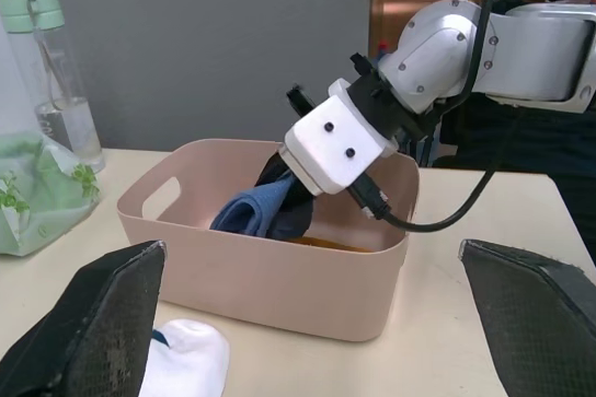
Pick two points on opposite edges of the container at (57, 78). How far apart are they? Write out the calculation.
Actual span ≈ 6.9 cm
Endpoints: (26, 88), (78, 72)
Span in pixels = √((78 - 26)² + (88 - 72)²) = 54 px
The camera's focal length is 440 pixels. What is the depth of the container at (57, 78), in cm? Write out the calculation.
Distance = focal length × actual span / span in pixels = 440 × 6.9 / 54 = 56.2 cm
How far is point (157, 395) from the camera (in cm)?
29.9
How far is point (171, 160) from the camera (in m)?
0.451
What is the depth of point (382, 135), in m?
0.273
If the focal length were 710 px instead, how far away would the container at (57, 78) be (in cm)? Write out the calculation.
Distance = focal length × actual span / span in pixels = 710 × 6.9 / 54 = 90.7 cm
